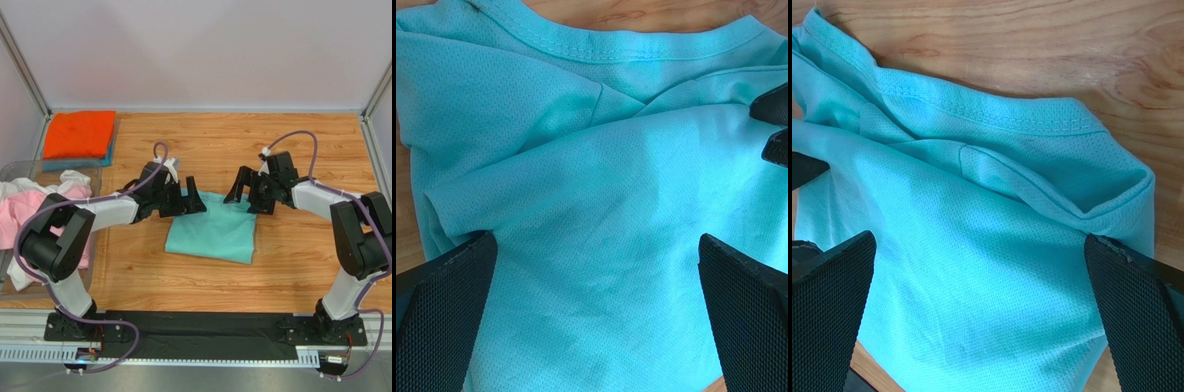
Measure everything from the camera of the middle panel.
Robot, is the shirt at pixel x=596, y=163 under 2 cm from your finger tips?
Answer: no
